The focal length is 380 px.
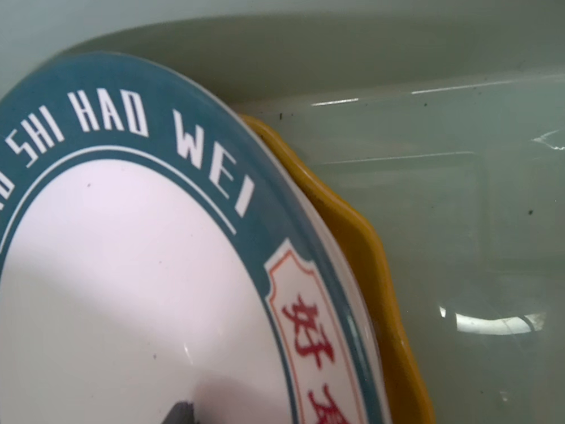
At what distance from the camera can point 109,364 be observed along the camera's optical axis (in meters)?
0.110

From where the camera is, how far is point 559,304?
0.411 ft

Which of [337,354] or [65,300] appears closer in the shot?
[337,354]

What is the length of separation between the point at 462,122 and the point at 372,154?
31 mm

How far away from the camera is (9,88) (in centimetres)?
13.6

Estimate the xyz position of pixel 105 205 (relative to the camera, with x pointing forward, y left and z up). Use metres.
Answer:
(0.104, 0.049, 0.002)

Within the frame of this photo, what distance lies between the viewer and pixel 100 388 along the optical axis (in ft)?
0.366

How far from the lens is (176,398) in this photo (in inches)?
3.72

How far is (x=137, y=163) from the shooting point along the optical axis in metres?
0.093

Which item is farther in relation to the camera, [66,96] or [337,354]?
[66,96]

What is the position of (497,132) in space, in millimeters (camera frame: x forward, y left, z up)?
(129, -72, 25)

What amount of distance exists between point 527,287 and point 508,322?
13 mm

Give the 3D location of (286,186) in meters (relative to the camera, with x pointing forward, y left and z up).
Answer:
(0.063, -0.001, 0.004)

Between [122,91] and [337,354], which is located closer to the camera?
[337,354]

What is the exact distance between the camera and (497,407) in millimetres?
129

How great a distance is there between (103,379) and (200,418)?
4.0 cm

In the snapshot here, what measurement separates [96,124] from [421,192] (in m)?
0.105

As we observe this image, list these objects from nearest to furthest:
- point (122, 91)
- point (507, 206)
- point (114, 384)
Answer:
point (122, 91)
point (114, 384)
point (507, 206)

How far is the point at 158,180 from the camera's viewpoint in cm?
9.0

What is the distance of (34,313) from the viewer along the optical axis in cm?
12.5

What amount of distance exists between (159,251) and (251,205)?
39mm

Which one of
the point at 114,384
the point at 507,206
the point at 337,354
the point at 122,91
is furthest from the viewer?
the point at 507,206

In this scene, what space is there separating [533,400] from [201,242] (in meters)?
0.119
